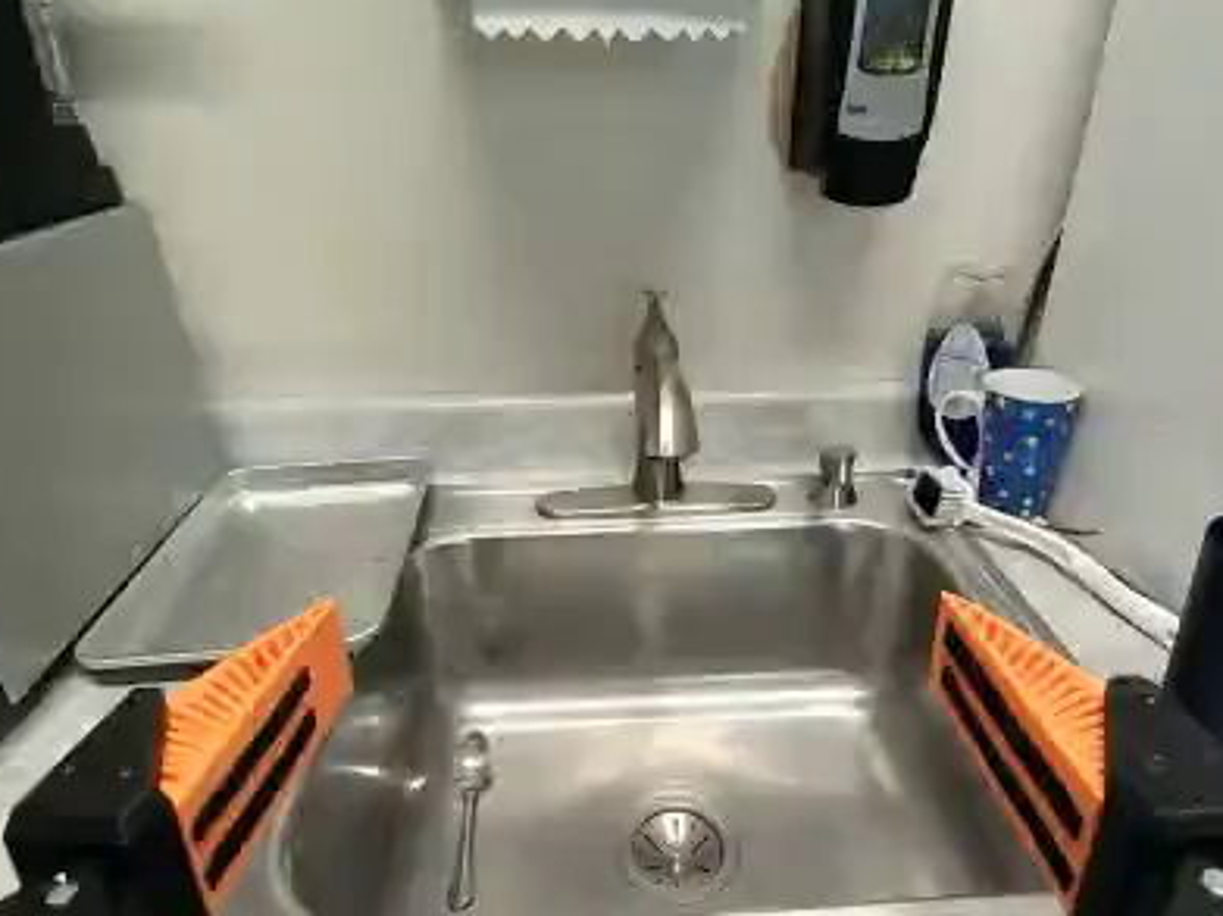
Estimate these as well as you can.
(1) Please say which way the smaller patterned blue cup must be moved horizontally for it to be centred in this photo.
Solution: left
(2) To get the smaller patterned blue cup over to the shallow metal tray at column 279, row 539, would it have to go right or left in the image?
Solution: left
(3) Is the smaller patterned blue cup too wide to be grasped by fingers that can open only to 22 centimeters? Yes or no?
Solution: No
